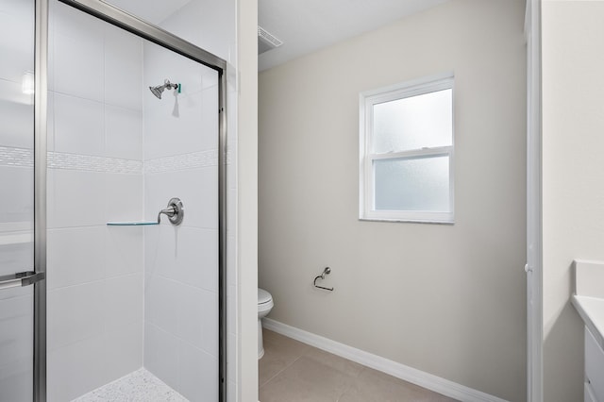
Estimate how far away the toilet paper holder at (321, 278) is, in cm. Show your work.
Edge pixels: (326, 266), (326, 290)
True size ≈ 20.5 cm
Apparent size = 290 − 266 = 24 px
Focal length ≈ 270 px
Depth = focal length × true size ÷ apparent size = 270 × 20.5 ÷ 24 = 230.6 cm
